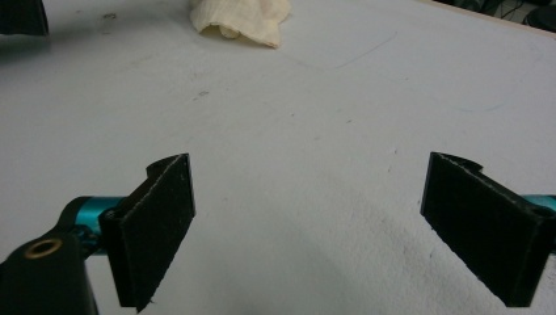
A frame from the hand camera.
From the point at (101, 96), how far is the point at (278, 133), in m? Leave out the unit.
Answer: 0.166
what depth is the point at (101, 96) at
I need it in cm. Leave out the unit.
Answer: 25.2
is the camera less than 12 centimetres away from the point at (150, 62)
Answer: No.
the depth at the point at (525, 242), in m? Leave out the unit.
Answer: 0.064
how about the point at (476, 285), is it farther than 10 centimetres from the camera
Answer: Yes.
